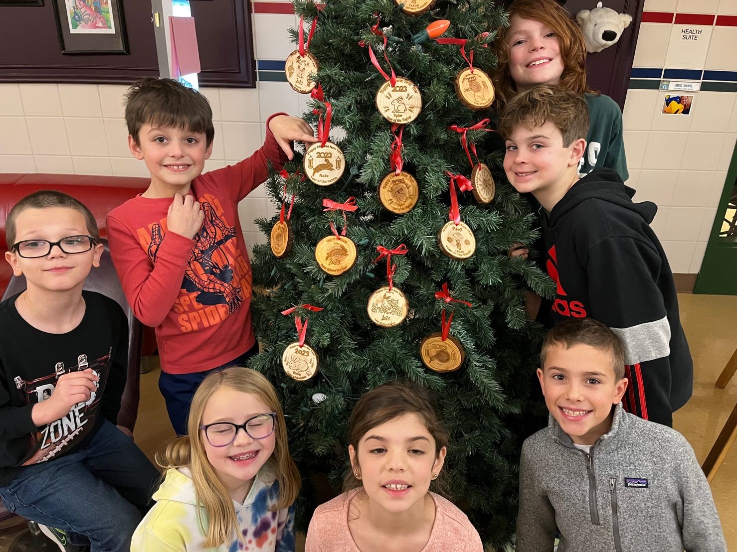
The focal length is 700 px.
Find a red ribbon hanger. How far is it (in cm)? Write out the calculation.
Location: (386, 57)
Edge pixels: (376, 16), (392, 85)
Apparent size = √((392 − 376)² + (85 − 16)²) = 71 px
Physical size ≈ 11.3 cm
Depth = focal length × physical size / apparent size = 700 × 11.3 / 71 = 111.4 cm
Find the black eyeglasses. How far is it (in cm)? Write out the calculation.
Location: (47, 246)
Edge pixels: (10, 249), (94, 242)
Apparent size = √((94 − 10)² + (249 − 242)²) = 84 px
Physical size ≈ 14.2 cm
Depth = focal length × physical size / apparent size = 700 × 14.2 / 84 = 118.3 cm
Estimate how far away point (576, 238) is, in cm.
119.0
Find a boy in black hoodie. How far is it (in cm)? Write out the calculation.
Location: (599, 248)
Edge pixels: (525, 92), (678, 407)
Apparent size = √((678 − 525)² + (407 − 92)²) = 350 px
Physical size ≈ 61.0 cm
Depth = focal length × physical size / apparent size = 700 × 61.0 / 350 = 122.0 cm
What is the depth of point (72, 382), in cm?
117.6
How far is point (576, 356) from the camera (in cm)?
113.4
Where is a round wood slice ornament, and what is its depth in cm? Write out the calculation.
Location: (399, 101)
Edge pixels: (379, 88), (419, 112)
Apparent size = √((419 − 379)² + (112 − 88)²) = 47 px
Physical size ≈ 7.4 cm
Depth = focal length × physical size / apparent size = 700 × 7.4 / 47 = 110.2 cm
